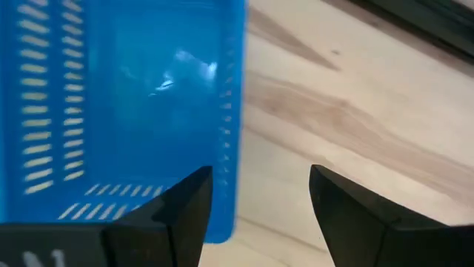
Input: What's the approach distance from the fingertips to the blue basket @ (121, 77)?
[A] 70 millimetres
[B] 37 millimetres
[C] 20 millimetres
[D] 129 millimetres
Output: A
Input: What vertical offset, in the gripper frame, lies between the blue basket and the gripper's approach axis?
[A] 35 millimetres down
[B] 35 millimetres up
Output: B
Input: For alignment with the blue basket, is a rightward move of the end effector required?
[A] Yes
[B] No
Output: B
